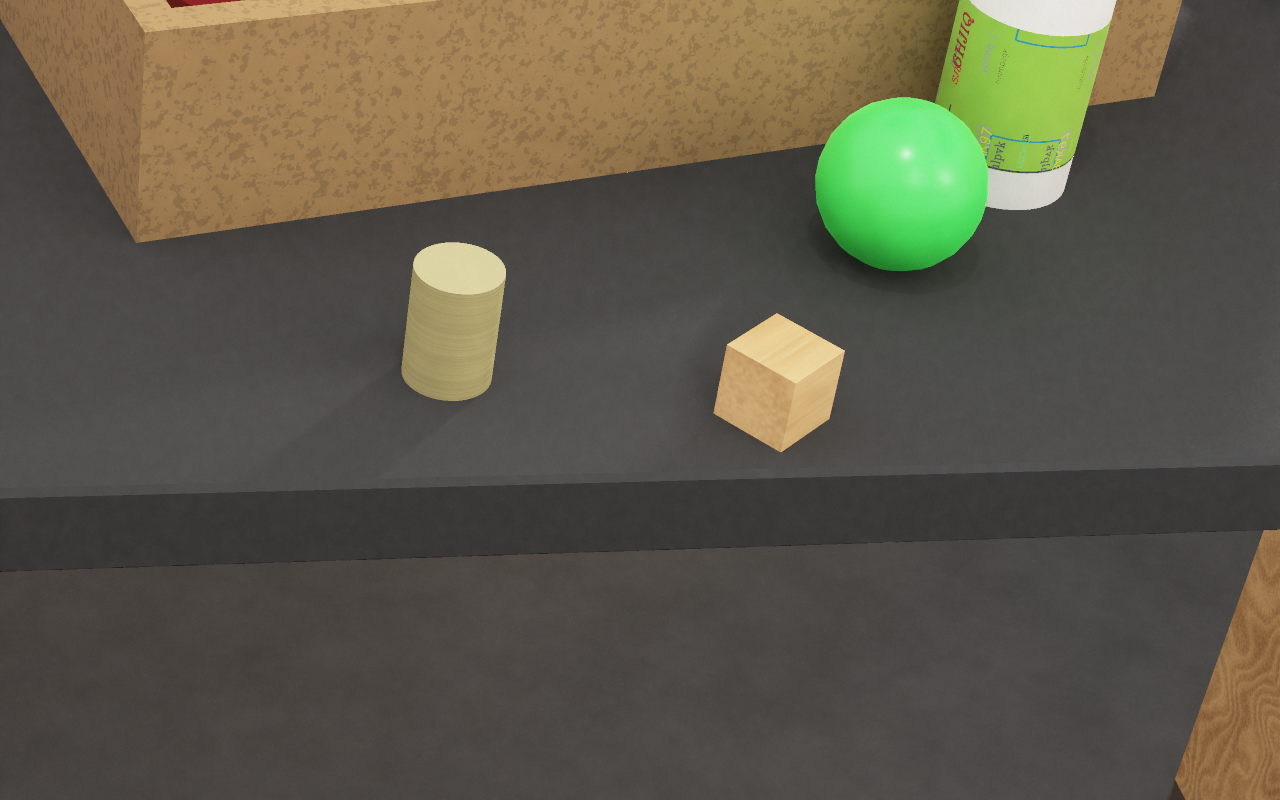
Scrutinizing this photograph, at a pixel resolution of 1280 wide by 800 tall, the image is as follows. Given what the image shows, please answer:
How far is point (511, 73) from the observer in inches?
34.71

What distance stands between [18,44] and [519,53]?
0.18 meters

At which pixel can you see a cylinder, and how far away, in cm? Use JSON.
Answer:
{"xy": [453, 321], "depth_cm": 79.2}

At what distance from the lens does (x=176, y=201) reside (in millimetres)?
850

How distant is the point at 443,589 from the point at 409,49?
1.08 meters

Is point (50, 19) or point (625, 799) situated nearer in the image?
point (50, 19)

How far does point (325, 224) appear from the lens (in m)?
0.88

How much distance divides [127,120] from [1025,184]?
309mm

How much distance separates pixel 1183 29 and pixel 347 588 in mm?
959

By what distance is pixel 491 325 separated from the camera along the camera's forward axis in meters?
0.80

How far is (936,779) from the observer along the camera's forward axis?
1.82 metres

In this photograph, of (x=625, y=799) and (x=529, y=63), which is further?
(x=625, y=799)

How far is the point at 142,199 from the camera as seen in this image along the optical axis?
844 mm

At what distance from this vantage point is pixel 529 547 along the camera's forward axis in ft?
2.62

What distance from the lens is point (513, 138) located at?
0.90 m

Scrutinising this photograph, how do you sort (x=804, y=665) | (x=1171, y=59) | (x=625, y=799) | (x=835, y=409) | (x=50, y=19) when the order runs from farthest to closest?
1. (x=804, y=665)
2. (x=625, y=799)
3. (x=1171, y=59)
4. (x=50, y=19)
5. (x=835, y=409)

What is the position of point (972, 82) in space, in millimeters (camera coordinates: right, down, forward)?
(113, -108, 926)

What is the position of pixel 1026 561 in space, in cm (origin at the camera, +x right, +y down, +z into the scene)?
(28.8, 12.1, 203.1)
